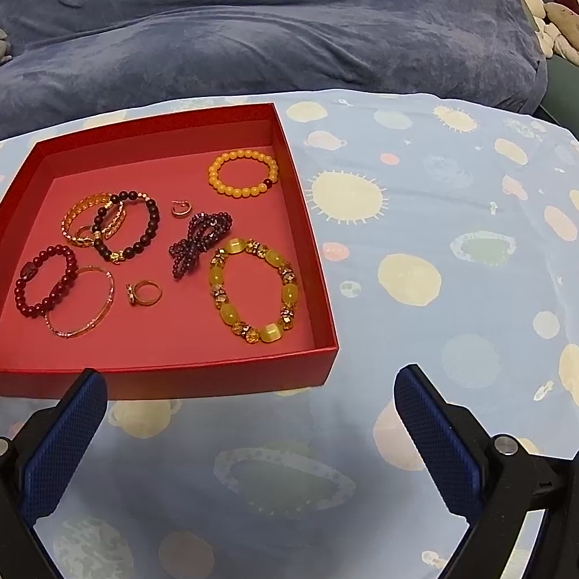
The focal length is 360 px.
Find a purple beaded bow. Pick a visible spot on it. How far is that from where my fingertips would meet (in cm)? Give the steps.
Where the fingertips would meet: pixel (254, 371), depth: about 12.9 cm
Purple beaded bow: pixel (199, 239), depth: about 25.3 cm
Forward = object depth - fingertip depth = 25.3 - 12.9 = 12.4 cm
Right of the fingertips: about -3.8 cm
Down from the fingertips: about -6.1 cm
Distance = sqrt(forward^2 + right^2 + down^2) = sqrt(12.4^2 + (-3.8)^2 + (-6.1)^2) = 14.3 cm
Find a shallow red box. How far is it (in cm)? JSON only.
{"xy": [146, 381], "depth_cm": 16.5}
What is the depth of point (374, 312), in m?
0.219
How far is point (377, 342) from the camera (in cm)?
20.7
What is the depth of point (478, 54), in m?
0.704
